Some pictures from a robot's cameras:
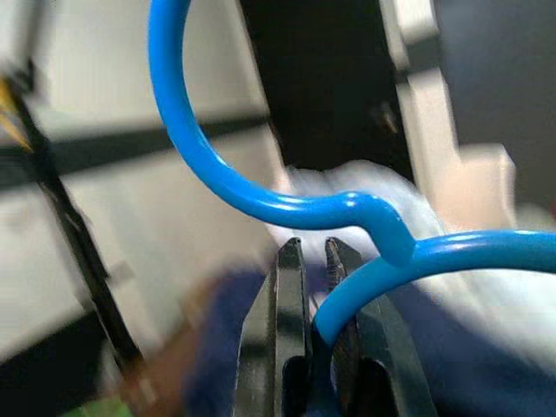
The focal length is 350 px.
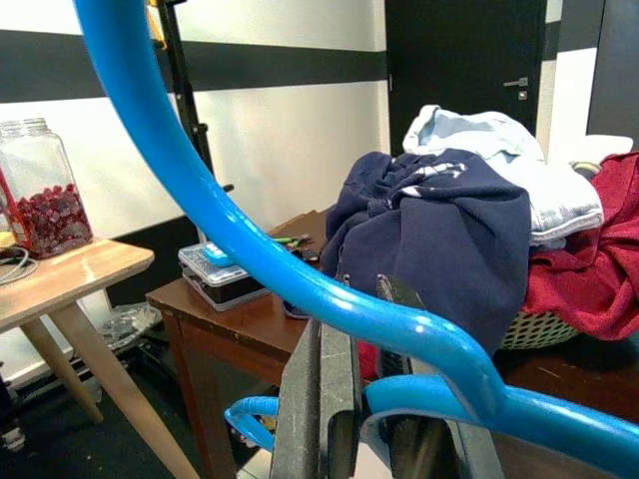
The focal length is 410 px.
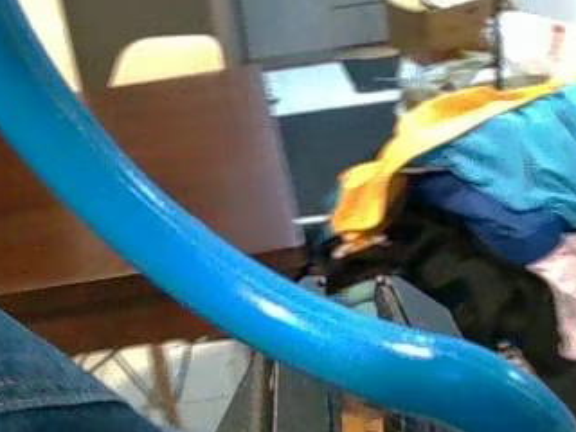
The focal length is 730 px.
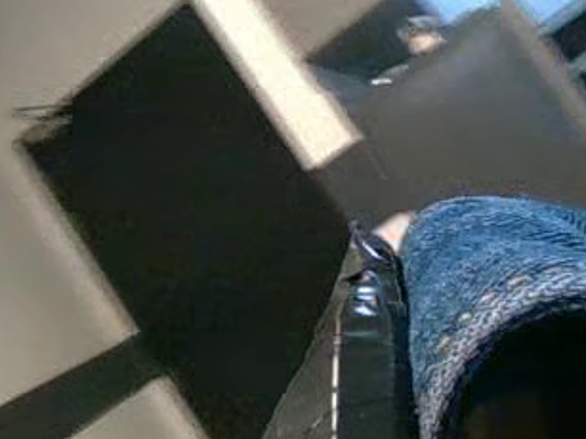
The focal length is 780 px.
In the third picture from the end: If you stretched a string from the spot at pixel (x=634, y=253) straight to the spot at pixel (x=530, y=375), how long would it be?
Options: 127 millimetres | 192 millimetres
127 millimetres
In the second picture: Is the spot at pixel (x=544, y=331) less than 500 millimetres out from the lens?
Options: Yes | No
Yes
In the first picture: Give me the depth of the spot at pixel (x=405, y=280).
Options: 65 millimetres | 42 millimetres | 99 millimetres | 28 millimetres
65 millimetres
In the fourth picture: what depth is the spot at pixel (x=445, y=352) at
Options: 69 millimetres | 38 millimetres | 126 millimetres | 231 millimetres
69 millimetres
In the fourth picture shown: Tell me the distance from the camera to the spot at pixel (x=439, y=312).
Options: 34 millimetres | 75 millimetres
75 millimetres
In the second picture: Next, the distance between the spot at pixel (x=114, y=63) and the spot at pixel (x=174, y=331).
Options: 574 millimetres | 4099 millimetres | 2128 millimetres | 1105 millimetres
574 millimetres
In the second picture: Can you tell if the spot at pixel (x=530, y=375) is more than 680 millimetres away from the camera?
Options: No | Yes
No
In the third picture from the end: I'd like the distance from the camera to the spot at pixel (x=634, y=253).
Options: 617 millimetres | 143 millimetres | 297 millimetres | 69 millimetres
297 millimetres
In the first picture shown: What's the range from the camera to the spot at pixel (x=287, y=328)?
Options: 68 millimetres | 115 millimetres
68 millimetres
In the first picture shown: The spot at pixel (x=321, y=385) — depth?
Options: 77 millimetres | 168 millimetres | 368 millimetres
77 millimetres
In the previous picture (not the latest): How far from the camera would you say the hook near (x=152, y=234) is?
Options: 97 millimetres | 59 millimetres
59 millimetres
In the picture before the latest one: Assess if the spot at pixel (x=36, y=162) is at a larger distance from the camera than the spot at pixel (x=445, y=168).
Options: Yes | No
No
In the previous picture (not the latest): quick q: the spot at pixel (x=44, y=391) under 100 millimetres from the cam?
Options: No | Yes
No
